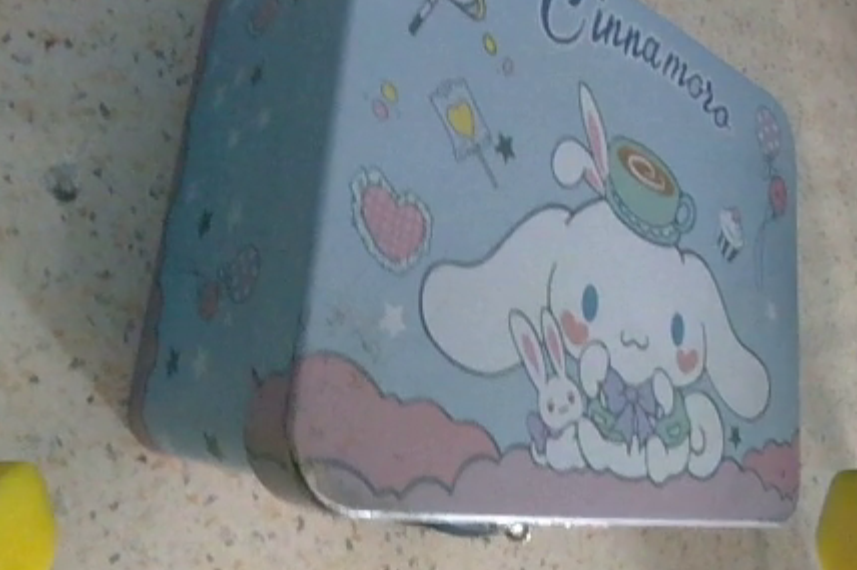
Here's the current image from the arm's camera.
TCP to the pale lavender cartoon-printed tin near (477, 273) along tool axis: 0.06 meters
